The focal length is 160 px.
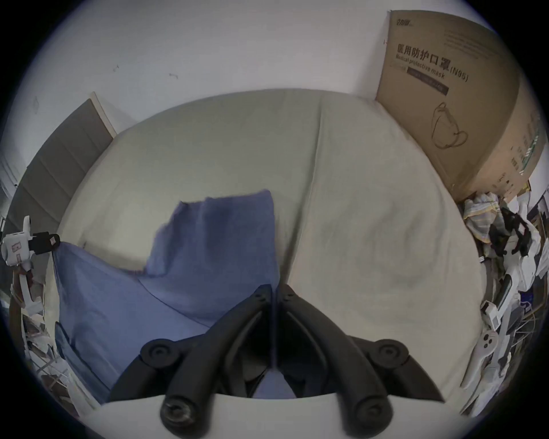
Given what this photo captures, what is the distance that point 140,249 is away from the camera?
20.7cm

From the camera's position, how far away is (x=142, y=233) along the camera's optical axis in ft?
0.727

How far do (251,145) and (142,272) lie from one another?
304 millimetres

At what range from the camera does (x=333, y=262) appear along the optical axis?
188 millimetres

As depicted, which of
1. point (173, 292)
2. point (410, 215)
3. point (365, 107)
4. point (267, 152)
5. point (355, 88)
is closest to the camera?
point (173, 292)

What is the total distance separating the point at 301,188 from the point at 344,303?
17.4 cm

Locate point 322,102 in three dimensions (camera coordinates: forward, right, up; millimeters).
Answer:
(435, 160, 391)

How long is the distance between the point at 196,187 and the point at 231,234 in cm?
12.8

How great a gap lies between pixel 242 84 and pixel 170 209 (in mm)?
633

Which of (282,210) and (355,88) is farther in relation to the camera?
(355,88)

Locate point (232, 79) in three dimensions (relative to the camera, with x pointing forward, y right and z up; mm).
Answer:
(506, -180, 598)

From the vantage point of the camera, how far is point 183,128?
0.399 meters

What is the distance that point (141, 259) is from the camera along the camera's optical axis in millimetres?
198

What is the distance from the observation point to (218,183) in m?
0.261

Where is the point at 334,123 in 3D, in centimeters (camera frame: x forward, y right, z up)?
(35.4, 15.7, 25.1)

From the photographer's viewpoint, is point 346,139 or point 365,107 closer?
point 346,139

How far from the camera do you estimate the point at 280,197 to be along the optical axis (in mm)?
239

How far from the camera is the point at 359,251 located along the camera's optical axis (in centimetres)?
19.2

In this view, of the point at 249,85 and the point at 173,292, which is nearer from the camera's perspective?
the point at 173,292

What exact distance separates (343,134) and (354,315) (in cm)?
36.2

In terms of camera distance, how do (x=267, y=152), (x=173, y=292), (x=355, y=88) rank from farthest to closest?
(x=355, y=88)
(x=267, y=152)
(x=173, y=292)

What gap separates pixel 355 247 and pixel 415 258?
0.107 meters

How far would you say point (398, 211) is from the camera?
218 millimetres
